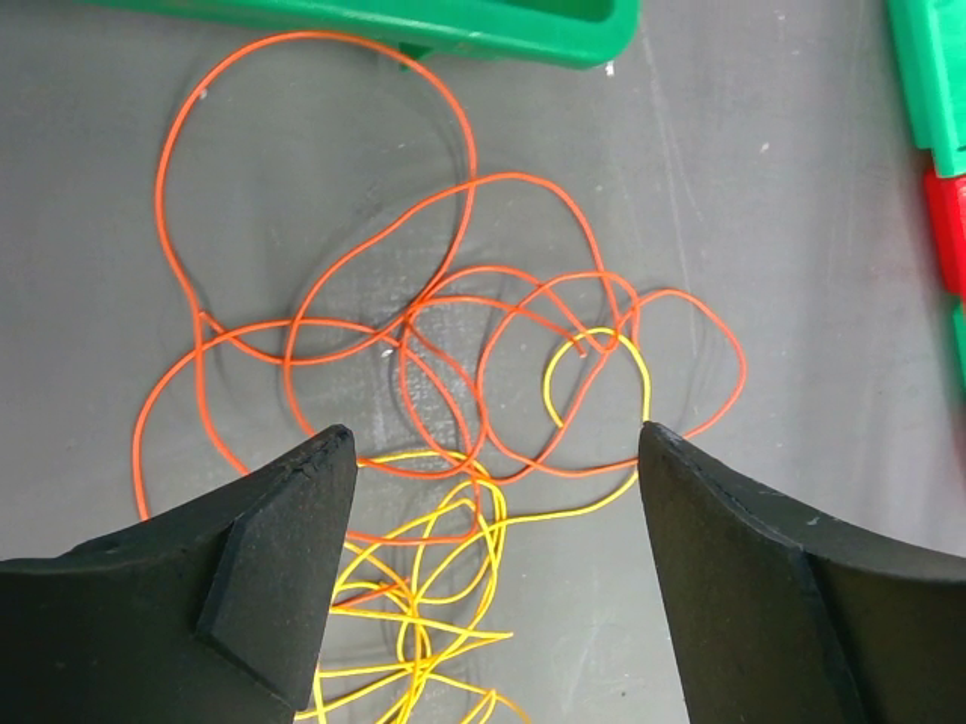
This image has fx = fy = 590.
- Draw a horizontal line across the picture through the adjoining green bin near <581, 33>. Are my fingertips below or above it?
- below
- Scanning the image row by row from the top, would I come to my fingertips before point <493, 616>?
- yes
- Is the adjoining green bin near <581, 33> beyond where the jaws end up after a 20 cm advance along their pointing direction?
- no
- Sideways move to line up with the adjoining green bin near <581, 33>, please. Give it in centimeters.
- 2.6 cm to the right
